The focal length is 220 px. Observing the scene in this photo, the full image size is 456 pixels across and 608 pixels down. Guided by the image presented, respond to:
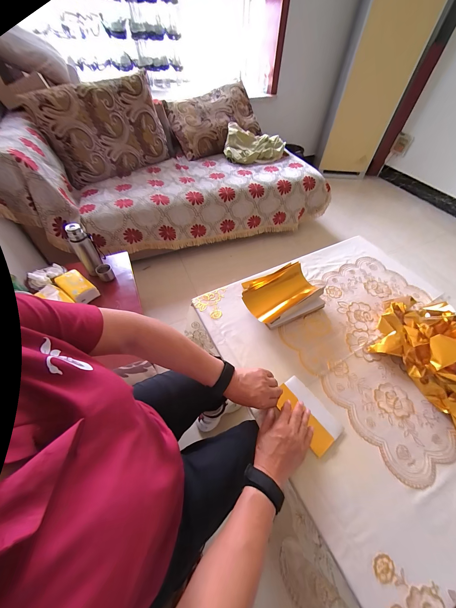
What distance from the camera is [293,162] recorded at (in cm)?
146.2

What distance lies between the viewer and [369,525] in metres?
0.364

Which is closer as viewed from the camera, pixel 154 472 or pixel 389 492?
pixel 154 472

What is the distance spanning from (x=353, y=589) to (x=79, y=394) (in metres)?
0.469

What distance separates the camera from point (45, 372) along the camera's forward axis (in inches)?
8.50

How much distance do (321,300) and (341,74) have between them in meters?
1.822

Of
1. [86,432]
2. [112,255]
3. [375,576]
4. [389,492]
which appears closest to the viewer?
[86,432]

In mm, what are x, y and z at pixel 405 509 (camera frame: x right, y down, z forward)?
(300, 348, 376)

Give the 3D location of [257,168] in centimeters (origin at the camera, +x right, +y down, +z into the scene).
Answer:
(19.4, -88.9, 145.5)

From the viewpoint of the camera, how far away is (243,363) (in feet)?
1.750

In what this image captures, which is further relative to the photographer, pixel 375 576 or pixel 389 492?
pixel 389 492

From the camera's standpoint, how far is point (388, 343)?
1.734 ft

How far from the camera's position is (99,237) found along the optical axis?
119.3 cm

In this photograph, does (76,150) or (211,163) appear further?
(211,163)

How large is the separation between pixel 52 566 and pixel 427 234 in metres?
2.141

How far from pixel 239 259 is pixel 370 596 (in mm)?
1412

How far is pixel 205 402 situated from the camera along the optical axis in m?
0.578

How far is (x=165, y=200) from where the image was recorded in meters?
1.243

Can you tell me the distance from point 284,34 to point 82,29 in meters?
1.660

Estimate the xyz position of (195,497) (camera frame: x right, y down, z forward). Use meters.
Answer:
(-0.060, 0.355, 0.409)

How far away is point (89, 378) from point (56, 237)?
44.74 inches

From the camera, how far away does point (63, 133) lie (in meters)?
1.230

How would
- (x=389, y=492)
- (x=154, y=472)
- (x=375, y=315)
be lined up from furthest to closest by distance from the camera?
(x=375, y=315) > (x=389, y=492) > (x=154, y=472)
